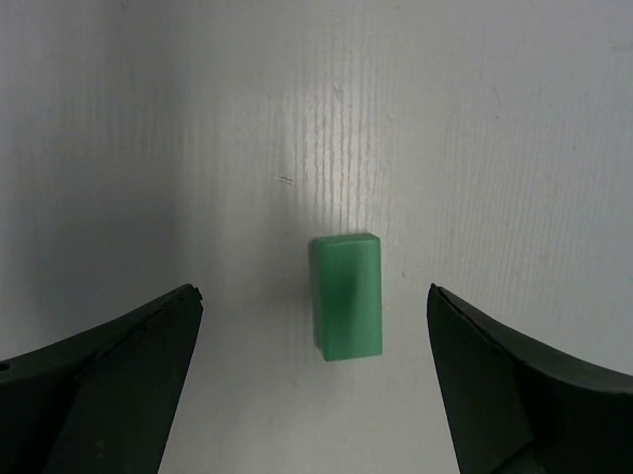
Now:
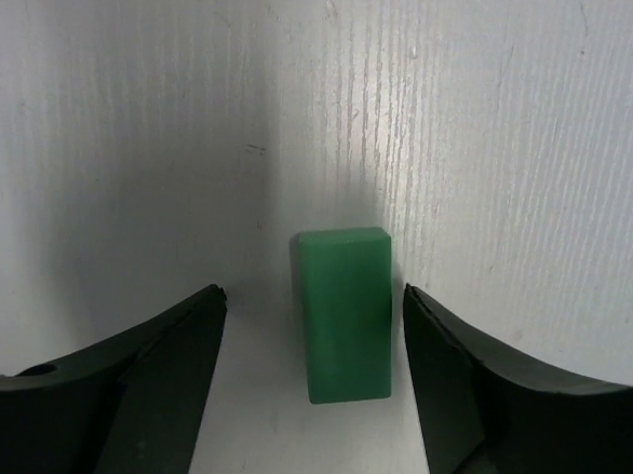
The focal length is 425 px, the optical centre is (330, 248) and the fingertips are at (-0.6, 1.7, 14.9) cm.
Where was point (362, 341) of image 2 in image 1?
[362, 313]
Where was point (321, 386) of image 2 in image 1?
[332, 349]
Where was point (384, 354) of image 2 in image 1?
[377, 322]
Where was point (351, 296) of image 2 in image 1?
[354, 281]
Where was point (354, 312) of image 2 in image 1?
[356, 292]
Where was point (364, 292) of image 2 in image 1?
[362, 278]
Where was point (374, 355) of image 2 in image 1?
[370, 324]
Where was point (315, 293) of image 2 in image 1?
[328, 279]
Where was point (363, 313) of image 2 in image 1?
[362, 293]
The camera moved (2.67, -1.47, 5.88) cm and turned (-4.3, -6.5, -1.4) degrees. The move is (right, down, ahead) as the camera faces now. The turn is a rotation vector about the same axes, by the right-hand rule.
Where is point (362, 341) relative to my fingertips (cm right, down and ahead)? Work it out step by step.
In image 1: (362, 313)
Lens distortion: small
Corrected for the turn = (362, 313) rotated by (4.3, 6.5, 1.4) degrees = (409, 283)
Parallax in y = 283 - 341 = -58 px
Pixels from centre = 283 - 248 = 35 px
Depth = (focal length * move down - pixels from centre * move ahead) / parallax = (425 * (-1.47) - 35 * 5.88) / (-58) = (-624.75 - 205.8) / (-58) = -830.55 / (-58) = 14.3 cm
Right of the camera = (x - centre x) * depth / focal length = (362 - 330) * 14.3 / 425 = 1.1 cm
Down from the camera = (y - centre y) * depth / focal length = (341 - 248) * 14.3 / 425 = 3.1 cm
Offset = (right, down, depth) - fingertips = (1.1, 3.1, 14.3) - (-0.6, 1.7, 14.9) = (1.7, 1.4, -0.6) cm
Between the fingers? yes
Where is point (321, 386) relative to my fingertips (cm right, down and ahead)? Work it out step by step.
In image 1: (332, 349)
Lens distortion: small
Corrected for the turn = (332, 349) rotated by (4.3, 6.5, 1.4) degrees = (378, 317)
Parallax in y = 317 - 386 = -69 px
Pixels from centre = 317 - 248 = 69 px
Depth = (focal length * move down - pixels from centre * move ahead) / parallax = (425 * (-1.47) - 69 * 5.88) / (-69) = (-624.75 - 405.72) / (-69) = -1030.47 / (-69) = 14.9 cm
Right of the camera = (x - centre x) * depth / focal length = (321 - 330) * 14.9 / 425 = -0.3 cm
Down from the camera = (y - centre y) * depth / focal length = (386 - 248) * 14.9 / 425 = 4.8 cm
Offset = (right, down, depth) - fingertips = (-0.3, 4.8, 14.9) - (-0.6, 1.7, 14.9) = (0.3, 3.1, 0.0) cm
Between the fingers? no
